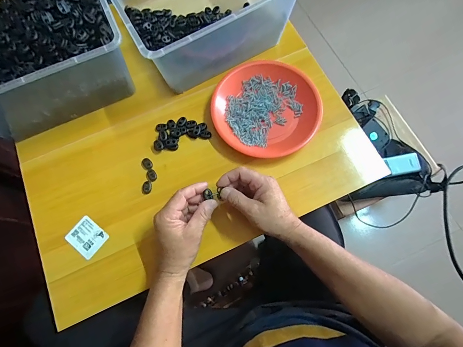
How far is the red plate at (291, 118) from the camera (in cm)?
49.3
